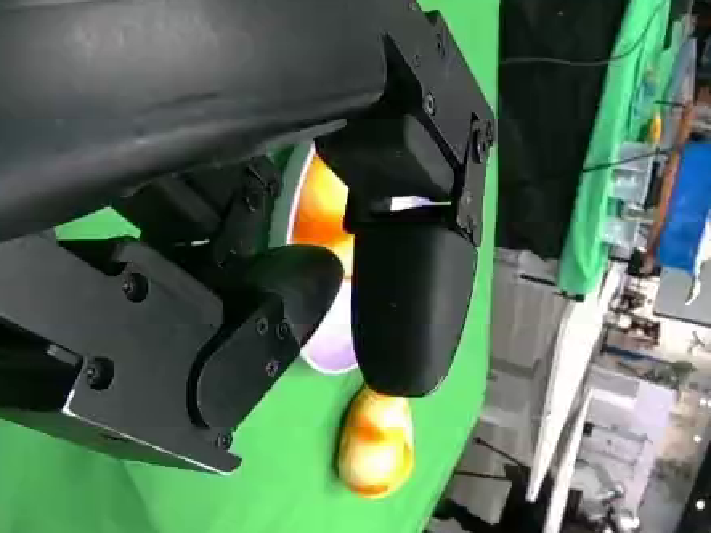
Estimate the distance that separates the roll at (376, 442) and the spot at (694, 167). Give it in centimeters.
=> ~84.7cm
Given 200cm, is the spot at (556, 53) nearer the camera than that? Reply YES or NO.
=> YES
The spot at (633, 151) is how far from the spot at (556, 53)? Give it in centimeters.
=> ~21.2cm
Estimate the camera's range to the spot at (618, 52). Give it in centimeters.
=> ~93.5cm
